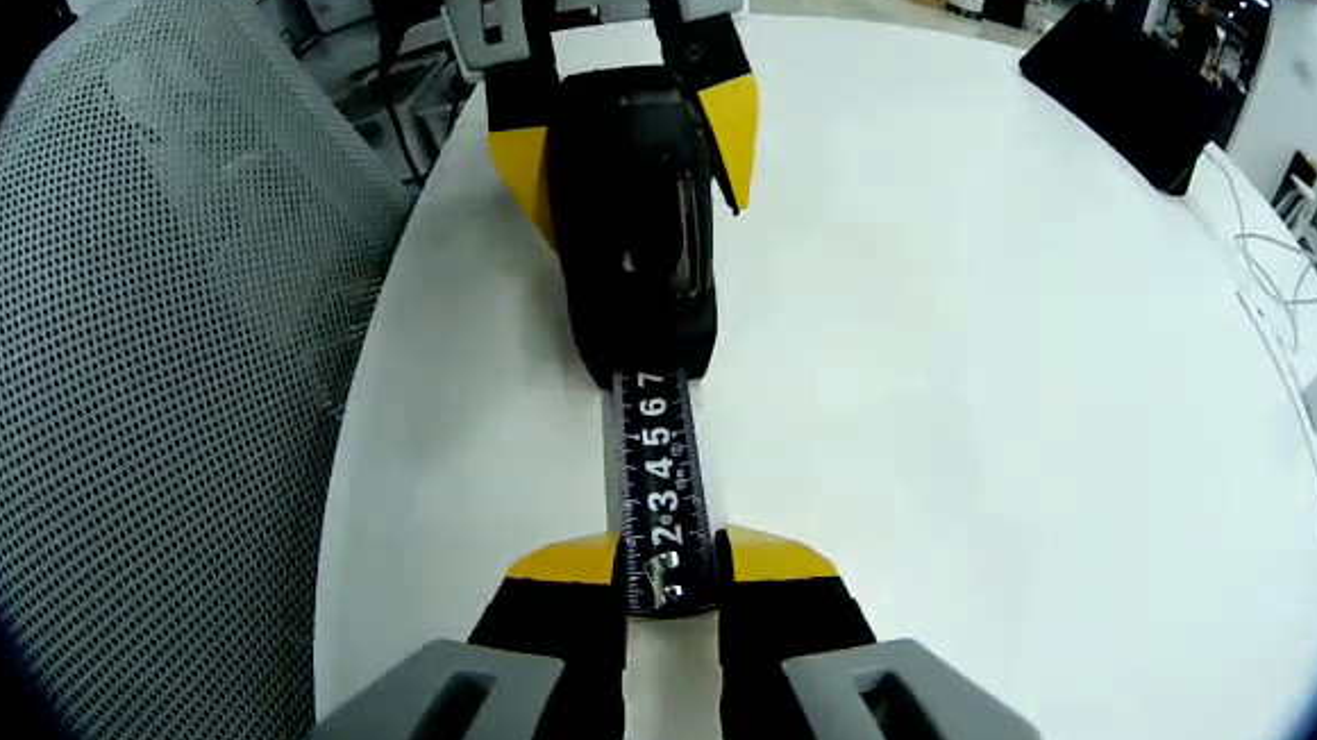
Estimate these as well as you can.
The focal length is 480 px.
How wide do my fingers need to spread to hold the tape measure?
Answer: roughly 22 millimeters
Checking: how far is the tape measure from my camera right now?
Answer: That's 122 millimeters.
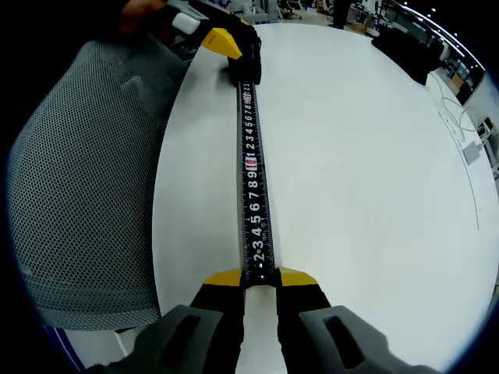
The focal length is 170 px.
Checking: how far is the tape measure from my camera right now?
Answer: That's 127 millimeters.
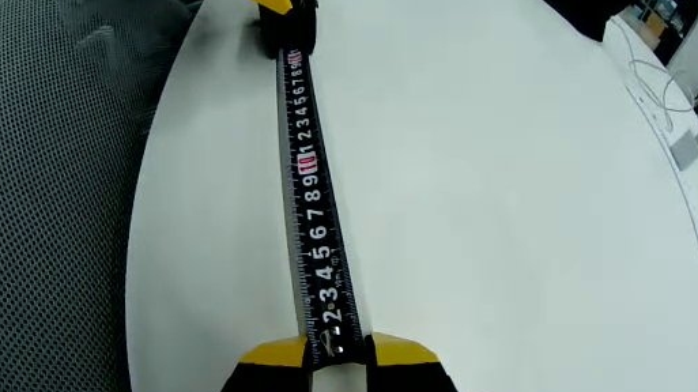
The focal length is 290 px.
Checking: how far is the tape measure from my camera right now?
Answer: That's 132 millimeters.
